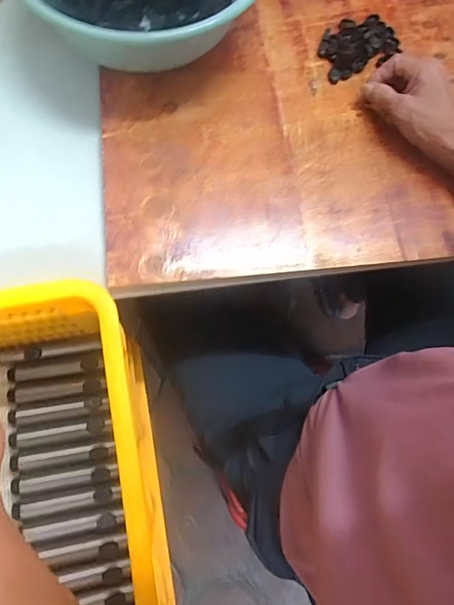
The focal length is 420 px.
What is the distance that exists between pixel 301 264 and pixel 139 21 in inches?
14.96

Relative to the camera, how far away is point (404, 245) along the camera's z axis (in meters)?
0.485

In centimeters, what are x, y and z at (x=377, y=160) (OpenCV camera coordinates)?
(18.1, -17.4, 51.1)

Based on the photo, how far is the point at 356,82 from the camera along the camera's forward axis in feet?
1.761

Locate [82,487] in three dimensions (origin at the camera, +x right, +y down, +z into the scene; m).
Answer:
(-0.178, 0.224, 0.525)

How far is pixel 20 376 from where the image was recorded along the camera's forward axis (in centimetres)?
54.4

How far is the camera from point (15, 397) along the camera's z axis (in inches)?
21.12

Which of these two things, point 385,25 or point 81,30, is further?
point 385,25

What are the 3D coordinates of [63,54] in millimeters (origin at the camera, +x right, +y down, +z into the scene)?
(-194, -296, 462)

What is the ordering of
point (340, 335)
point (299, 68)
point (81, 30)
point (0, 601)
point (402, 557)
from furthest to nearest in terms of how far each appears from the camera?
point (340, 335) > point (299, 68) > point (81, 30) > point (0, 601) > point (402, 557)

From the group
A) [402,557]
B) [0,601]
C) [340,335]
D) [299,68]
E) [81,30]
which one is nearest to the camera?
[402,557]

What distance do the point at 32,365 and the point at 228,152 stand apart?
1.231ft

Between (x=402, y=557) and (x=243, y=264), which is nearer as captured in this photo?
(x=402, y=557)

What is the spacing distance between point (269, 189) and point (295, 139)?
80 mm

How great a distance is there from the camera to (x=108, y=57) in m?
0.470

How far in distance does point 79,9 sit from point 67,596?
2.013ft

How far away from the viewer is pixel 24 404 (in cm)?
53.5

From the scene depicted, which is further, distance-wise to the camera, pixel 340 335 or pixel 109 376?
pixel 340 335

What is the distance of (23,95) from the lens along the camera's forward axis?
481 millimetres

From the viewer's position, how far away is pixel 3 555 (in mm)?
337

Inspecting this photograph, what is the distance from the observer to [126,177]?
1.517ft

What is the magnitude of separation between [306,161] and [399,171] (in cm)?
11.3

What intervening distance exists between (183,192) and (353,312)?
738mm
